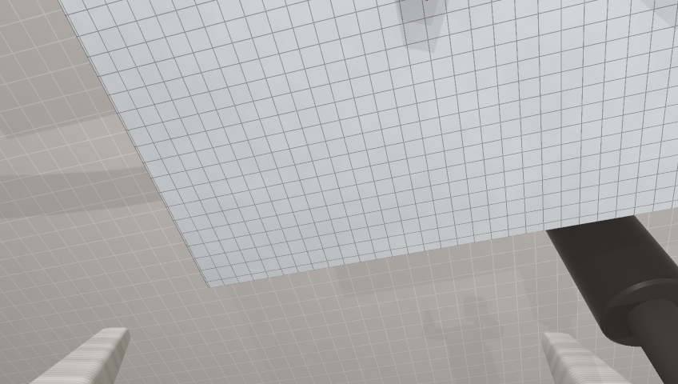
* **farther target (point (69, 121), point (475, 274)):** point (475, 274)
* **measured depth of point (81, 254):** 1.3 m
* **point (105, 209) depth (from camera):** 1.2 m
